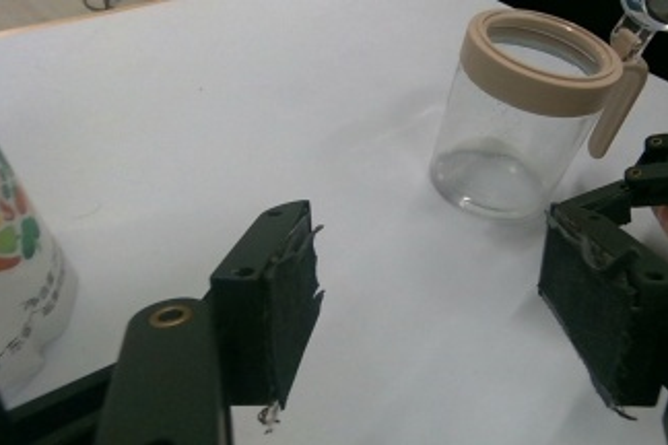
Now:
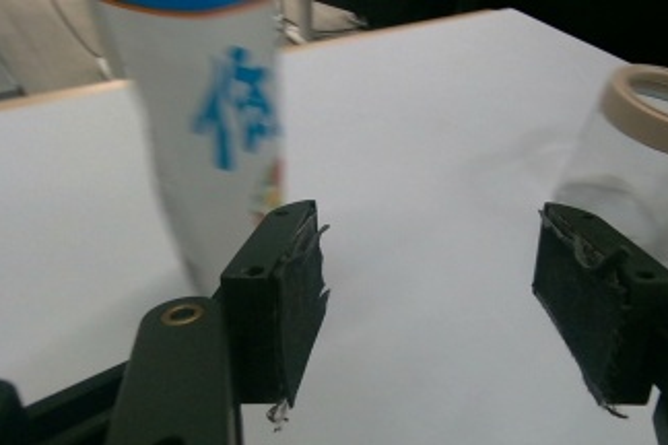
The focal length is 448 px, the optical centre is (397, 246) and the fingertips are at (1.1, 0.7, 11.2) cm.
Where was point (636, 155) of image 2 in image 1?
[510, 116]
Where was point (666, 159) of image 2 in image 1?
[542, 119]
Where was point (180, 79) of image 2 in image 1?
out of view
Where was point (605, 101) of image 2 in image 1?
[467, 58]
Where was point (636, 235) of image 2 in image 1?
[524, 203]
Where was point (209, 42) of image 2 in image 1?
out of view
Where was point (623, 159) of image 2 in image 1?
[499, 120]
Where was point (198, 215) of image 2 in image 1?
out of view
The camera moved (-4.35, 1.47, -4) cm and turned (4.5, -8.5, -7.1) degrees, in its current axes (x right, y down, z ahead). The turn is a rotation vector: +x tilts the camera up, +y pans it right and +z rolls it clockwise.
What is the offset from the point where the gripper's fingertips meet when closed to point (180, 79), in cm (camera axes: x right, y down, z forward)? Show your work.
Same point in image 1: out of view, so can't triangulate
Depth ≈ 13.7 cm
Right of the camera = (x − centre x) × depth / focal length = (180 − 397) × 13.7 / 448 = -6.6 cm
Down from the camera = (y − centre y) × depth / focal length = (79 − 246) × 13.7 / 448 = -5.1 cm
Offset = (right, down, depth) − fingertips = (-6.6, -5.1, 13.7) − (1.1, 0.7, 11.2) = (-7.7, -5.8, 2.5) cm
Is that point where the fingertips would close? no
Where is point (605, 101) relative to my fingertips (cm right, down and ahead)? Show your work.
Same point in image 1: (467, 58)
Lens distortion: small
With the camera's turn undone = (467, 58) rotated by (-4.5, 8.5, 7.1) degrees = (555, 106)
Disparity in x = 555 − 605 = -50 px
Pixels from centre = 555 − 397 = 158 px
Depth = (focal length × move right − pixels from centre × move ahead) / disparity = (448 × (-4.35) − 158 × (-4)) / (-50) = (-1948.8 − (-632)) / (-50) = -1316.8 / (-50) = 26.3 cm
Right of the camera = (x − centre x) × depth / focal length = (605 − 397) × 26.3 / 448 = 12.2 cm
Down from the camera = (y − centre y) × depth / focal length = (101 − 246) × 26.3 / 448 = -8.5 cm
Offset = (right, down, depth) − fingertips = (12.2, -8.5, 26.3) − (1.1, 0.7, 11.2) = (11.1, -9.2, 15.1) cm
Is that point where the fingertips would close? no
